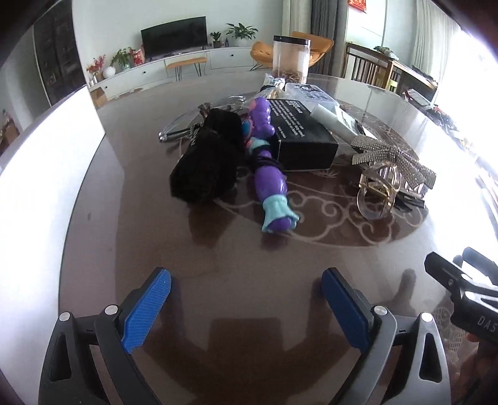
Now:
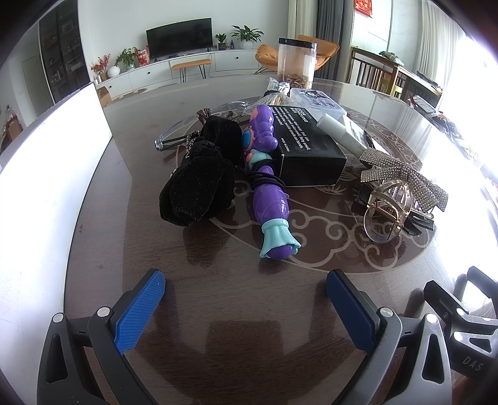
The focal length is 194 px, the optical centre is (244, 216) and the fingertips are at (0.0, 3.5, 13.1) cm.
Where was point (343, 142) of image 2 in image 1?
[335, 130]
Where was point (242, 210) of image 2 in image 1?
[243, 193]
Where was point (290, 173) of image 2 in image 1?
[287, 157]
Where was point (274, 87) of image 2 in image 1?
[270, 82]
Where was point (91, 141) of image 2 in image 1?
[85, 141]
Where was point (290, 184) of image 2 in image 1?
[287, 168]
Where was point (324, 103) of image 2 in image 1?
[317, 96]
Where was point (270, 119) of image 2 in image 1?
[267, 110]
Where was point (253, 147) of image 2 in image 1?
[252, 135]
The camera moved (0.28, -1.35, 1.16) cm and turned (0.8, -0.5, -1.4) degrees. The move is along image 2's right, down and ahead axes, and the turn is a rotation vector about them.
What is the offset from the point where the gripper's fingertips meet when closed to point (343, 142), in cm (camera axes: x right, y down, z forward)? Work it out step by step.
Same point in image 1: (335, 130)
Lens distortion: too large to triangulate
Depth ≈ 14.6 cm
Right of the camera ≈ 8.7 cm
Down from the camera ≈ -6.5 cm
From the fingertips = (right, down, depth) − fingertips = (8.7, -6.5, 14.6) − (0.0, 3.5, 13.1) = (8.7, -10.0, 1.5) cm
If I closed now, would that point be between the fingertips? no
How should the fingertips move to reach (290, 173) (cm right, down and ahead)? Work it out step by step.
Same point in image 1: (287, 157)
Lens distortion: too large to triangulate
Depth ≈ 14.3 cm
Right of the camera ≈ 3.5 cm
Down from the camera ≈ -3.3 cm
From the fingertips = (right, down, depth) − fingertips = (3.5, -3.3, 14.3) − (0.0, 3.5, 13.1) = (3.5, -6.8, 1.2) cm
If I closed now, would that point be between the fingertips? no
